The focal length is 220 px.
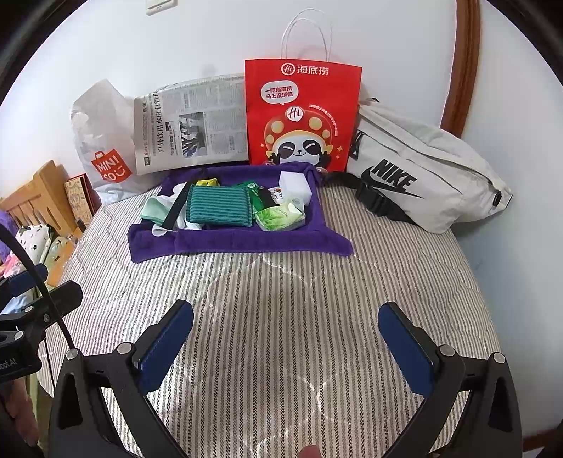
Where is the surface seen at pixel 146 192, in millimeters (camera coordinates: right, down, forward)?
(-349, -97, 483)

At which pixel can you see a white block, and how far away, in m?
[296, 186], 0.411 m

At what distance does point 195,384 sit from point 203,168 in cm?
40.7

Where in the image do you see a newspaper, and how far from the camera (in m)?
(191, 122), 0.411 m

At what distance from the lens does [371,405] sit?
181 mm

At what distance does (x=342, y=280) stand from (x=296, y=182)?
21.1 centimetres

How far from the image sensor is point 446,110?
43.3 cm

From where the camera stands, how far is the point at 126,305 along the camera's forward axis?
0.893 feet

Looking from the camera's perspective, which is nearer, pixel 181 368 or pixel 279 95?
pixel 181 368

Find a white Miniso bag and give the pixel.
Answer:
(101, 140)

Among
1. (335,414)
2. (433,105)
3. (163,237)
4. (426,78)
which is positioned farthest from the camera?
(433,105)

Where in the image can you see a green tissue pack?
(280,218)

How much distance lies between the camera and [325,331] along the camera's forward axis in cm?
25.9

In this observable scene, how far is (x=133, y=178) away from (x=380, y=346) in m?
0.60

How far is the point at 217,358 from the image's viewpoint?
0.23 meters

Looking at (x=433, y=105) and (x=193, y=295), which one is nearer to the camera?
(x=193, y=295)

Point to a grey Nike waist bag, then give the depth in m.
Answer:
[423, 176], 0.343 m

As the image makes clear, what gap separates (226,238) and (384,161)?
0.34 metres

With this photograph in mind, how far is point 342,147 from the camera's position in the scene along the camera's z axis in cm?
44.6

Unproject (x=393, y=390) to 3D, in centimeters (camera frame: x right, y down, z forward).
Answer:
(14.1, 20.0, 19.0)

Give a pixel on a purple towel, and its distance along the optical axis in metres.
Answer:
[243, 247], 0.342 metres

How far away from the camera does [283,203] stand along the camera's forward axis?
395mm

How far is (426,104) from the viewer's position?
1.459 ft
